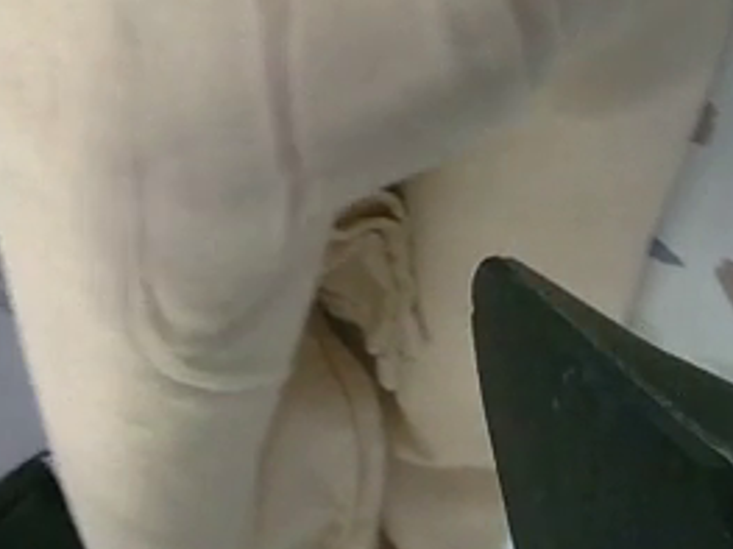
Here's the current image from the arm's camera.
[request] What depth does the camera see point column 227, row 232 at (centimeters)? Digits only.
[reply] 15.7
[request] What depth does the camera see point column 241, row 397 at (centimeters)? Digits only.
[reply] 18.9
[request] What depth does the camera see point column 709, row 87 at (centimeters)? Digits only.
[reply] 18.8
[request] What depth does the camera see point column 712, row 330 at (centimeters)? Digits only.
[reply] 23.5
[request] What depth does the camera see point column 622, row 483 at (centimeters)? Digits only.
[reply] 9.7
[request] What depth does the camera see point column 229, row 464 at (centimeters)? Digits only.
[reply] 20.8
